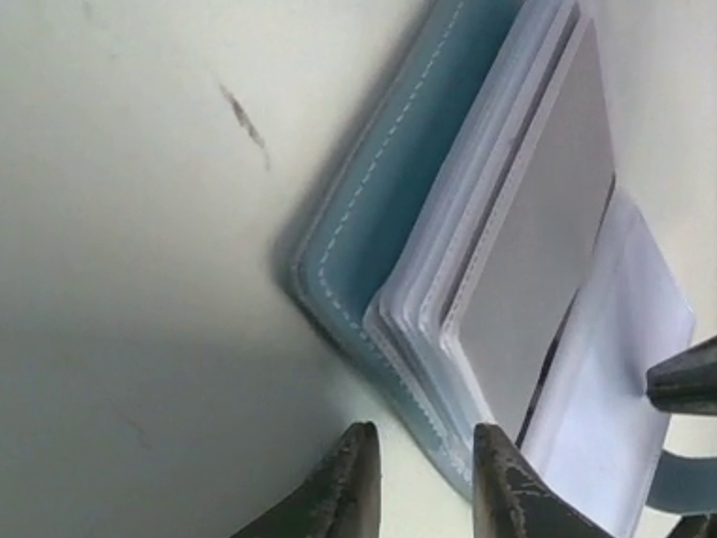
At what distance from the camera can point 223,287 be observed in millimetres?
124

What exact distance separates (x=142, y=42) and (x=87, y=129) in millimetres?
15

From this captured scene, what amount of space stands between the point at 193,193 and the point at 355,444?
0.046 m

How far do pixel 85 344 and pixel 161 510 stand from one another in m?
0.027

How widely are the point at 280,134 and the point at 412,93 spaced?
0.111ft

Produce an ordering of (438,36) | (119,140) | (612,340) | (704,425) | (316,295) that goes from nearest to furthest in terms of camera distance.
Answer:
(119,140), (316,295), (438,36), (612,340), (704,425)

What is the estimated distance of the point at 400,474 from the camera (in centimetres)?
16.3

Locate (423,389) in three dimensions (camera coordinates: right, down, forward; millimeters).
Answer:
(12, 23, 151)

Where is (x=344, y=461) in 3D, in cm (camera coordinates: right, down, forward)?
(-0.2, 2.9, 11.9)

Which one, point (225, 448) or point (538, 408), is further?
point (538, 408)

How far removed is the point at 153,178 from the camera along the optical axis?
11.4cm

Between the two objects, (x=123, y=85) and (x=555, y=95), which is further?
(x=555, y=95)

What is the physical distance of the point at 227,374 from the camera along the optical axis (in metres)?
0.126

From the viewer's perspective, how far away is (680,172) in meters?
0.302

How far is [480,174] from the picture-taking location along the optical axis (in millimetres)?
153

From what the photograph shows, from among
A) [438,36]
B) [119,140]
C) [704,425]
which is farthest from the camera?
[704,425]

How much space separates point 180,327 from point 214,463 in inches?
0.87

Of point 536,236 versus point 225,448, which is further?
point 536,236

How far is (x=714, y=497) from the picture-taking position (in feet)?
0.783

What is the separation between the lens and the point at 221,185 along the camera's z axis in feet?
0.405

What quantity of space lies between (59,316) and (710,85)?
30.1 cm

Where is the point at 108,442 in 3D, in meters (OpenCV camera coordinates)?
(-0.033, 0.023, 0.109)

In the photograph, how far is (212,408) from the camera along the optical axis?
0.404ft
